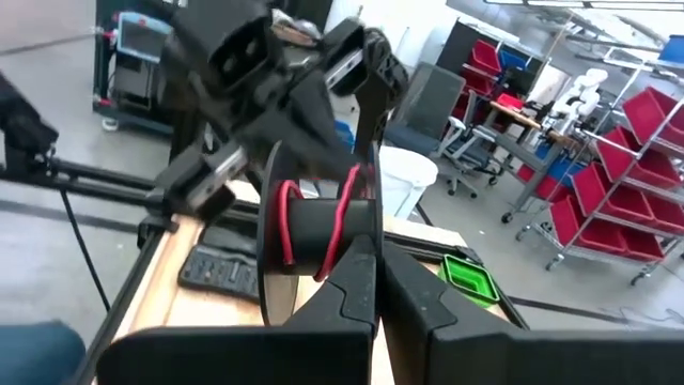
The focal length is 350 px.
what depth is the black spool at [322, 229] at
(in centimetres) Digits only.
12.1

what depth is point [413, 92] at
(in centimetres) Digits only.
317.5

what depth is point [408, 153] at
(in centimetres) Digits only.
218.8

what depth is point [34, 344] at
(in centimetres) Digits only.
47.1

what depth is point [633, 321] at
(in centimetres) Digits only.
264.2

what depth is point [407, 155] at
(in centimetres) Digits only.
214.2

